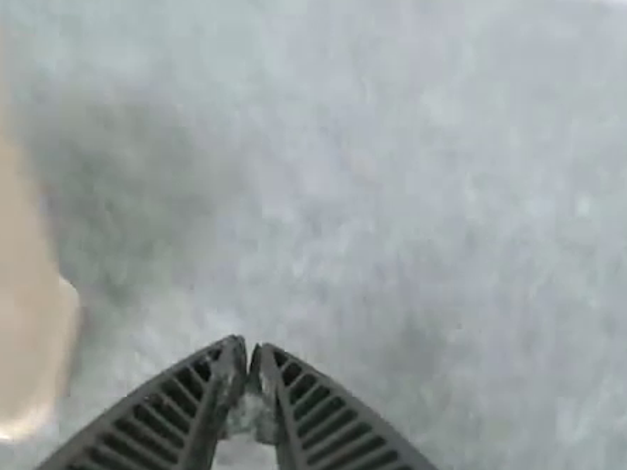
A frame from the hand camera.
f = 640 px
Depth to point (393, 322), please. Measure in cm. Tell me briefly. The camera sees point (393, 322) at a depth of 29.9 cm.
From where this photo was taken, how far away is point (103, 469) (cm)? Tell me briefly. Point (103, 469) is at a depth of 8.8 cm.
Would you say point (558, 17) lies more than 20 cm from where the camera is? Yes
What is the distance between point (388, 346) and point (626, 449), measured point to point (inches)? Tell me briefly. A string stretched from point (388, 346) to point (626, 449) would measure 4.4 in.
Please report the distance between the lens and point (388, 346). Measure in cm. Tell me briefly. The estimated depth of point (388, 346) from the camera is 29.3 cm.
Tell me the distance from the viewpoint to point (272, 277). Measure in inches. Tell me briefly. Point (272, 277) is at a depth of 11.8 in.
